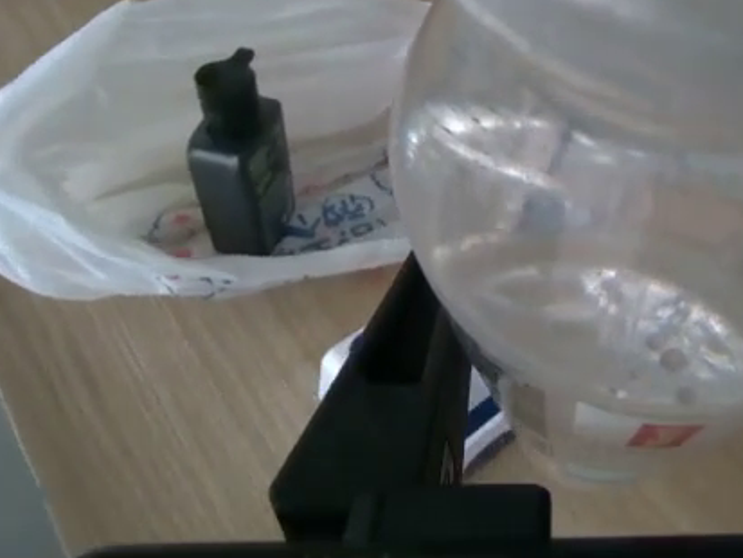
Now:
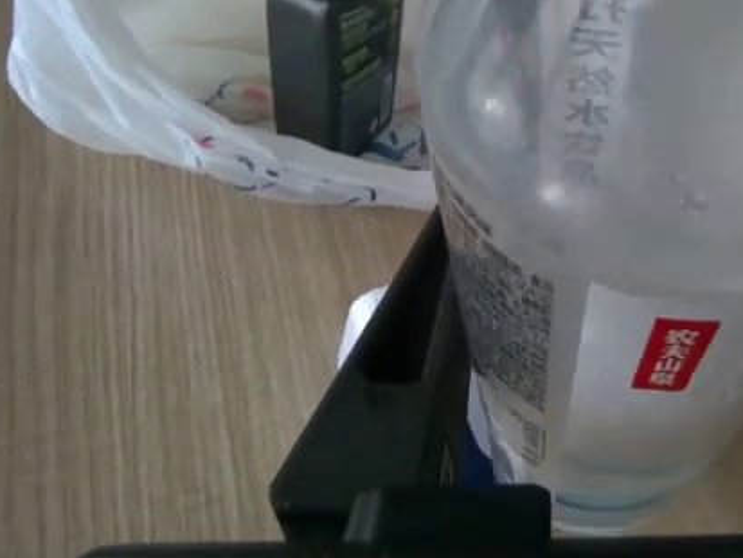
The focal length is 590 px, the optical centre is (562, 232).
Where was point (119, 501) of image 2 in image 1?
[208, 526]
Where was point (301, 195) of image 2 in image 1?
[250, 289]
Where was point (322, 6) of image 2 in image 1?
[234, 159]
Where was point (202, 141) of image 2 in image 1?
[172, 277]
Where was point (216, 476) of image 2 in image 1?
[264, 493]
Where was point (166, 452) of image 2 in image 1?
[225, 489]
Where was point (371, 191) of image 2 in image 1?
[304, 274]
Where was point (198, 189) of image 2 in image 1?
[169, 307]
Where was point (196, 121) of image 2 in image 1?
[168, 268]
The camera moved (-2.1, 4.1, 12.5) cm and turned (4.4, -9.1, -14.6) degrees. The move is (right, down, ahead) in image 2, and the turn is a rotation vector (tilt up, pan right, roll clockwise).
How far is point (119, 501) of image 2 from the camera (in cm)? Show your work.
Match in image 1: (208, 526)
Lens distortion: small
With the camera's turn undone = (208, 526) rotated by (-4.4, 9.1, 14.6) degrees = (252, 472)
Disparity in x = 252 - 119 = 133 px
Pixels from centre = 252 - 562 = -310 px
Depth = (focal length * move right - pixels from centre * move ahead) / disparity = (590 * (-2.1) - (-310) * 12.5) / 133 = (-1239 - (-3875)) / 133 = 2636 / 133 = 19.8 cm
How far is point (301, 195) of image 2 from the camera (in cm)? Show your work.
Match in image 1: (250, 289)
Lens distortion: small
With the camera's turn undone = (250, 289) rotated by (-4.4, 9.1, 14.6) degrees = (350, 265)
Disparity in y = 265 - 195 = 70 px
Pixels from centre = 265 - 232 = 33 px
Depth = (focal length * move down - pixels from centre * move ahead) / disparity = (590 * 4.1 - 33 * 12.5) / 70 = (2419 - 412.5) / 70 = 2006.5 / 70 = 28.7 cm
